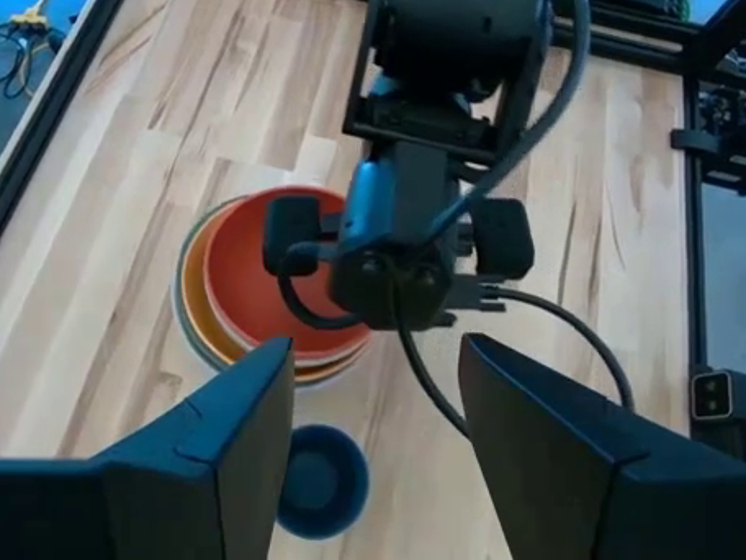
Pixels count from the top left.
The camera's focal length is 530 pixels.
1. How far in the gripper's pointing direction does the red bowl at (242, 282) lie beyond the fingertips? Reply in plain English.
Counting only the direction the gripper points, the red bowl at (242, 282) is ahead of the jaw tips by 28.8cm.
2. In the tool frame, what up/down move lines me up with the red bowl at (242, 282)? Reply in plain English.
The up/down move of the end effector in its own frame that lines it up with the red bowl at (242, 282) is 9.4cm down.
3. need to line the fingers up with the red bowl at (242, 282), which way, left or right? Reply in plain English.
The red bowl at (242, 282) is positioned to the gripper's left.
